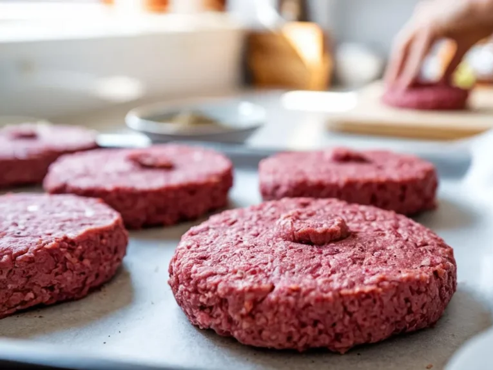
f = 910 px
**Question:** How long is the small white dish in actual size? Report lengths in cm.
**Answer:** 15.0 cm

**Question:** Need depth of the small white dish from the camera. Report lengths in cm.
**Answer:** 101.6 cm

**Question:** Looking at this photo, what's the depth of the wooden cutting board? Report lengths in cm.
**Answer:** 106.3 cm

